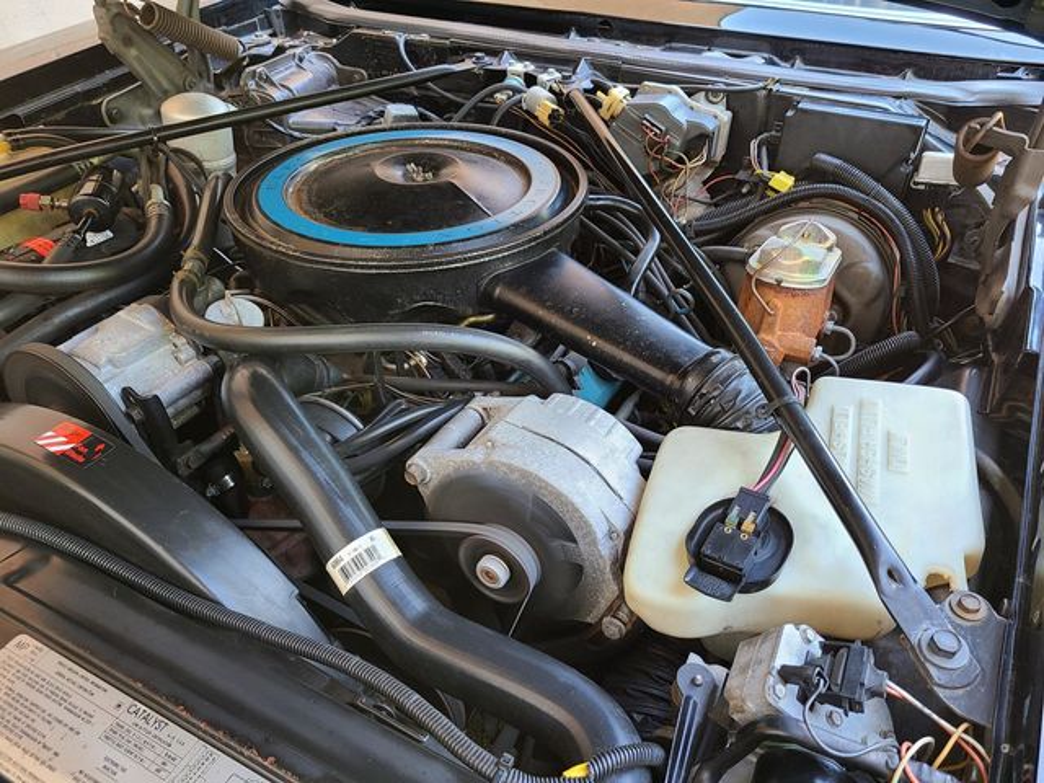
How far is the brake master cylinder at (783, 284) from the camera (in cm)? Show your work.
Edge pixels: (809, 220), (776, 365)
Physical size ≈ 16.2 cm
Apparent size = √((809 − 776)² + (365 − 220)²) = 149 px
Focal length ≈ 780 px
Distance from the camera = focal length × physical size ÷ apparent size = 780 × 16.2 ÷ 149 = 84.8 cm
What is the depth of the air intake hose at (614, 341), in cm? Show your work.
Edge pixels: (509, 271), (776, 428)
Physical size ≈ 30.2 cm
Apparent size = √((776 − 509)² + (428 − 271)²) = 310 px
Distance from the camera = focal length × physical size ÷ apparent size = 780 × 30.2 ÷ 310 = 76.0 cm
